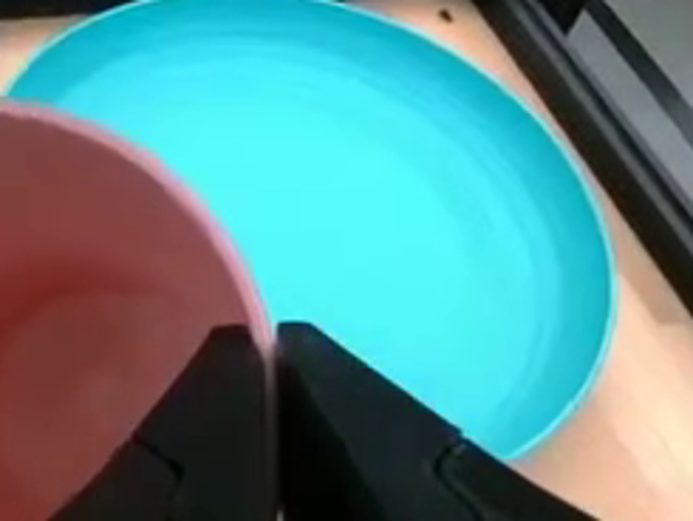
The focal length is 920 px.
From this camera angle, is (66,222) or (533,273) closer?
(66,222)

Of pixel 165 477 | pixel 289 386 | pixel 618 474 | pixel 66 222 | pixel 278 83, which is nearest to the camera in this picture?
pixel 165 477

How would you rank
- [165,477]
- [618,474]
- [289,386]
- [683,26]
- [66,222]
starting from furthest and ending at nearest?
1. [683,26]
2. [618,474]
3. [66,222]
4. [289,386]
5. [165,477]

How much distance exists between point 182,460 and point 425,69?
0.385 m

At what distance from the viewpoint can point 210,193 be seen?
1.217 feet

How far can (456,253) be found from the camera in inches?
15.20

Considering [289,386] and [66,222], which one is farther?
[66,222]

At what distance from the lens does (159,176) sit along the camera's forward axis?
0.108 metres

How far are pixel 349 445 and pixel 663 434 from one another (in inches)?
12.31

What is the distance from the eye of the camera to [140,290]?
0.527 feet

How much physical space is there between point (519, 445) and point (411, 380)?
42 millimetres

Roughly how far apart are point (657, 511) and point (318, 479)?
291 mm

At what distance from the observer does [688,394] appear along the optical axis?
378 millimetres

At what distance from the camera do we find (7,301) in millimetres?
155

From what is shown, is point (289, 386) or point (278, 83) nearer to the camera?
point (289, 386)

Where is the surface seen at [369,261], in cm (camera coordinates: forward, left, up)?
(37.2, -0.7, 0.0)

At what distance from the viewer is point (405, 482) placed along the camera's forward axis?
7.0cm

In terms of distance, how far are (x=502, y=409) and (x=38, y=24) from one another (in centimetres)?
27.2

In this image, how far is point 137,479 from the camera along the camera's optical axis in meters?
0.066

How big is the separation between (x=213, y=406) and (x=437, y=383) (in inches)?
10.62

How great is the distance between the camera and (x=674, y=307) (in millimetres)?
408

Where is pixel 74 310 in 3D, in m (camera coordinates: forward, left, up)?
(0.162, 0.050, -0.009)

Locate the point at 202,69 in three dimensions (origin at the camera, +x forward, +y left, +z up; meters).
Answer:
(0.409, 0.067, 0.088)
